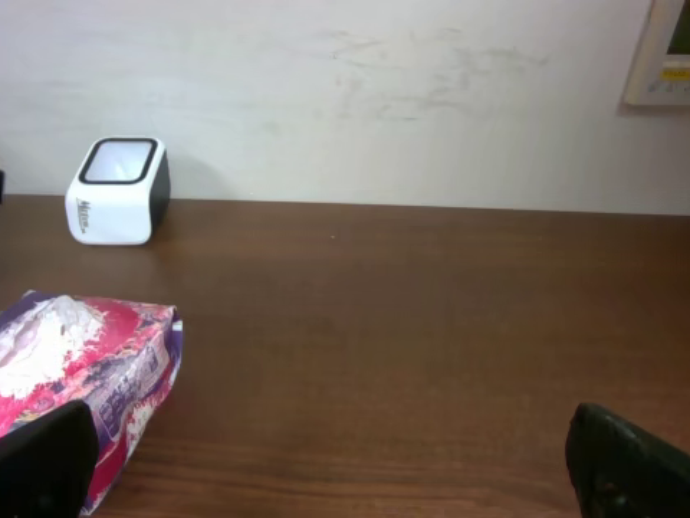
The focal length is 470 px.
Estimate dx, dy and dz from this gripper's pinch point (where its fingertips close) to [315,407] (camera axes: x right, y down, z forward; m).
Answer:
(-0.016, 0.068, 0.226)

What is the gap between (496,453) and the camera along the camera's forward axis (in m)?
0.296

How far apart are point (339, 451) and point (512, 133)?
456 millimetres

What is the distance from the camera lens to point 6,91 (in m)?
0.561

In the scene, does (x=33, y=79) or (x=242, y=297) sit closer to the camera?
(x=242, y=297)

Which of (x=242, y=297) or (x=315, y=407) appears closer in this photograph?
(x=315, y=407)

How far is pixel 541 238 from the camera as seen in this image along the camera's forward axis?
22.34 inches

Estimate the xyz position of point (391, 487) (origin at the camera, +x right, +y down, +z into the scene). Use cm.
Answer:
(2.7, 13.2, 27.2)

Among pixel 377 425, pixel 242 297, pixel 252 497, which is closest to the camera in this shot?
pixel 252 497

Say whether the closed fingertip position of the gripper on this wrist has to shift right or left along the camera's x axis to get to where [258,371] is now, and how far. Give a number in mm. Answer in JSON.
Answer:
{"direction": "left", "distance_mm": 61}

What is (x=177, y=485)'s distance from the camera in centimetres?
26.5

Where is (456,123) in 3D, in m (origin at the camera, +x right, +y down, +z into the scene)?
(0.137, -0.168, 0.581)

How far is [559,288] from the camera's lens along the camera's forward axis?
0.471 m

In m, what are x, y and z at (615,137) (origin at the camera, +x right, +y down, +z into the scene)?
(0.335, -0.151, 0.588)

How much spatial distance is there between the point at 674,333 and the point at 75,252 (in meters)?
0.590

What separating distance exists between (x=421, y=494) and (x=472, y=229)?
37.2cm

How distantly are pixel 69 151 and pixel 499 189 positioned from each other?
572 mm

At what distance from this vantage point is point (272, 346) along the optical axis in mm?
374

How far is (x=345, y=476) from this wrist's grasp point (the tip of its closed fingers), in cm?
20.4

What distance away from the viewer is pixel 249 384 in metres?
0.337

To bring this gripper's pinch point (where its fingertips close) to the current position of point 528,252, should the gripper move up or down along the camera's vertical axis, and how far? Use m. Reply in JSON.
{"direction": "up", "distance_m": 0.042}

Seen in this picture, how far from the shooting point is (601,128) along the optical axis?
22.94 inches

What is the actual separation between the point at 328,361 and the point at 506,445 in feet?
0.449

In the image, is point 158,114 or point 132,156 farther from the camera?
point 158,114

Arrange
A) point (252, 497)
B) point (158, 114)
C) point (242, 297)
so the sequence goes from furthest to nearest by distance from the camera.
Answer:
point (158, 114) → point (242, 297) → point (252, 497)

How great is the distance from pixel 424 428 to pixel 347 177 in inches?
14.96

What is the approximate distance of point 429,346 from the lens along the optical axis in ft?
1.259
